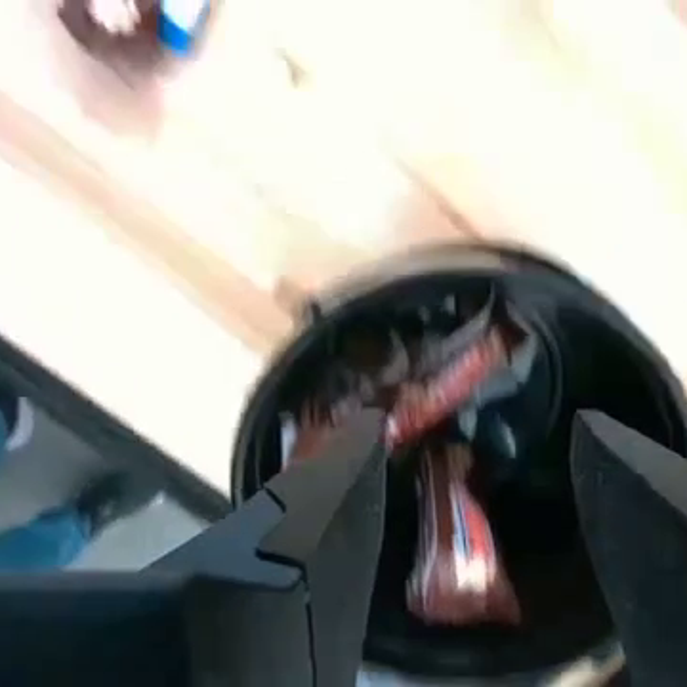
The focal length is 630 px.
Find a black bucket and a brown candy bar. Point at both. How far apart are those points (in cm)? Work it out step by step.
Black bucket: pixel (542, 552), depth ≈ 24.9 cm
Brown candy bar: pixel (462, 592), depth ≈ 23.2 cm
Gap in the image plane ≈ 3.4 cm
Depth gap = 24.9 - 23.2 = 1.7 cm
Straight-line distance = √(gap in the image plane² + depth gap²) = √(3.4² + 1.7²) = 3.8 cm
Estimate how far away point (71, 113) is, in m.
0.271
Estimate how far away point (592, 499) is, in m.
0.095
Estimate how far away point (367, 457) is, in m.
0.086
